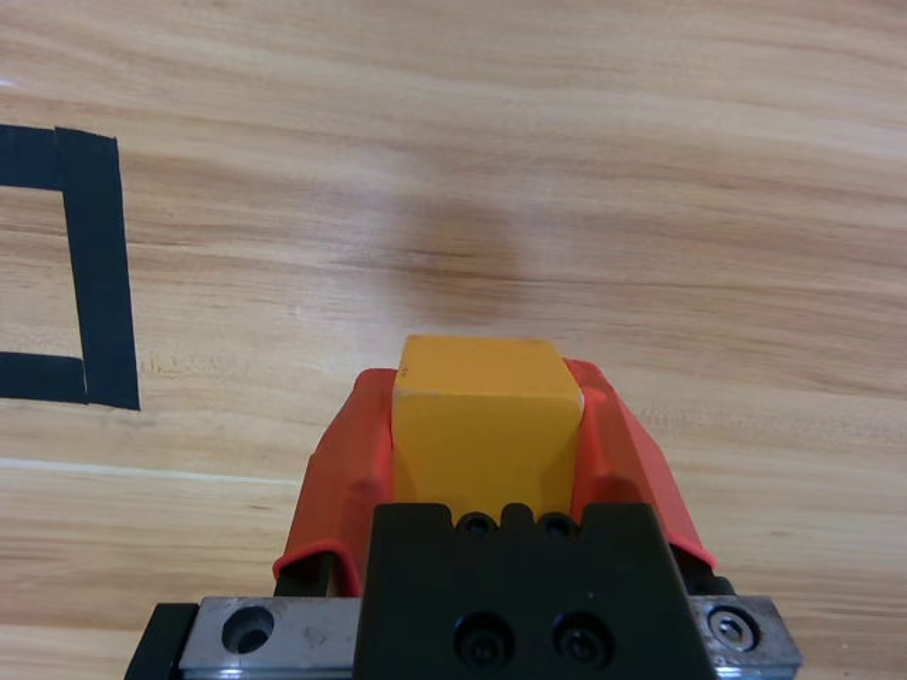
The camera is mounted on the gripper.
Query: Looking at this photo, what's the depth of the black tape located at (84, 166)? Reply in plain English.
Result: 18.6 cm from the camera.
